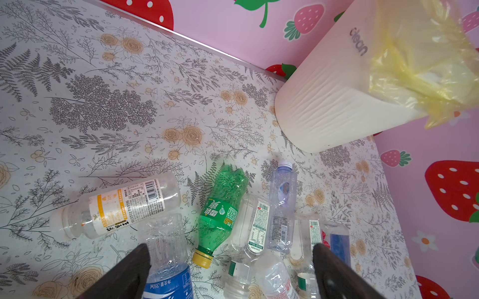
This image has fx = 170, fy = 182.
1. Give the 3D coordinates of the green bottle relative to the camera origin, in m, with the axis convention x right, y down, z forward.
-0.022, 0.087, 0.268
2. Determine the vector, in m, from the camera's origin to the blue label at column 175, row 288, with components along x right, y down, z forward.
-0.074, 0.159, 0.217
